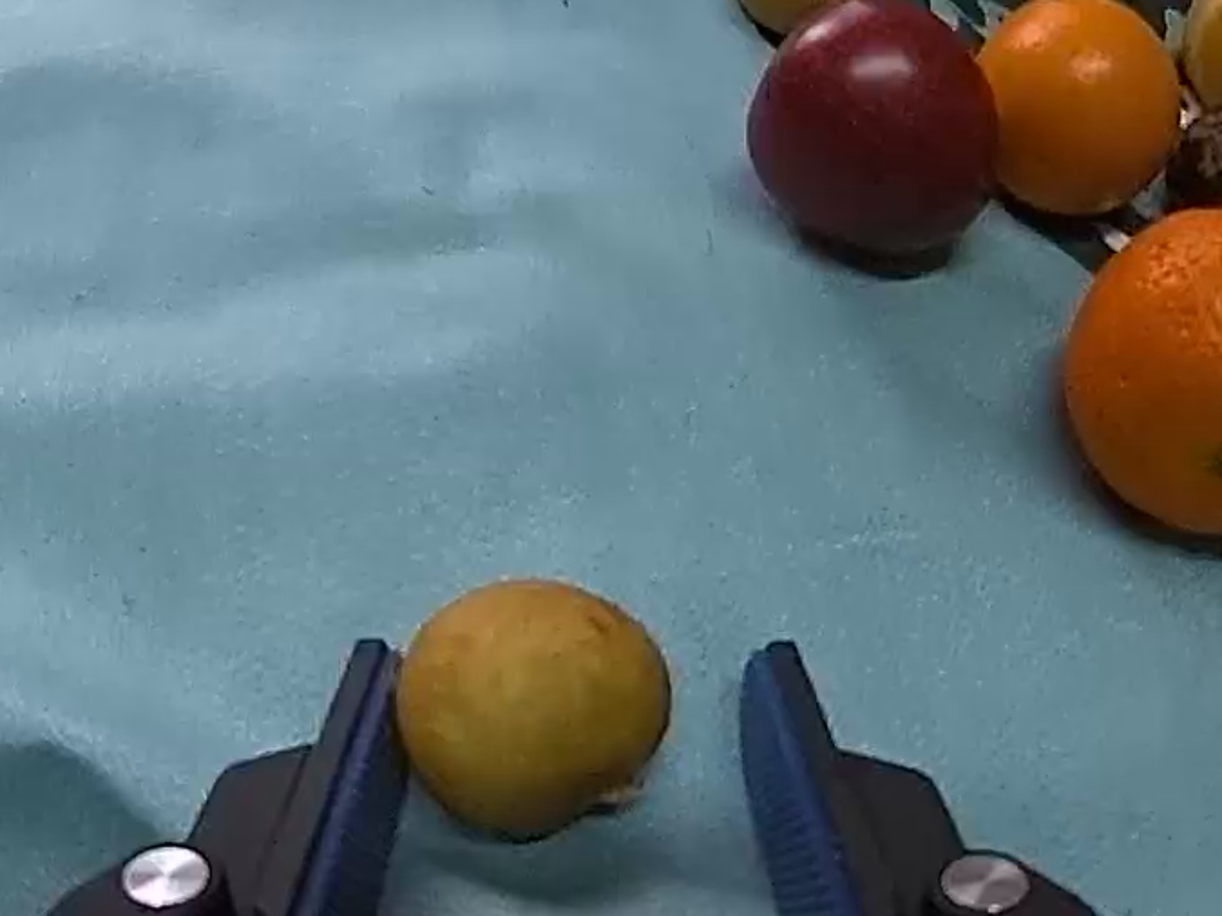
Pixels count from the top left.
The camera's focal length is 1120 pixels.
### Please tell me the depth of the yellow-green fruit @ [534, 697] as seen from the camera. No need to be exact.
Approximately 4 inches.

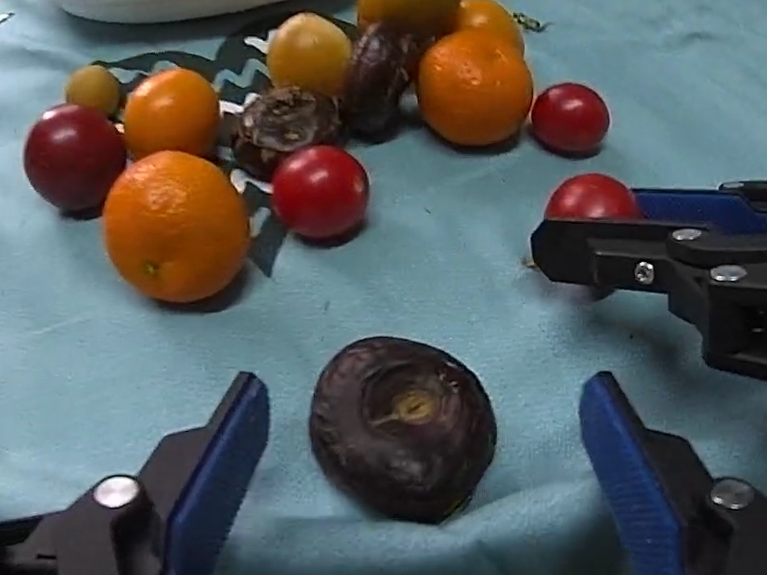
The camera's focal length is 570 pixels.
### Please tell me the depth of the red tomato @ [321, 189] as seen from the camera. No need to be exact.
Approximately 7 inches.

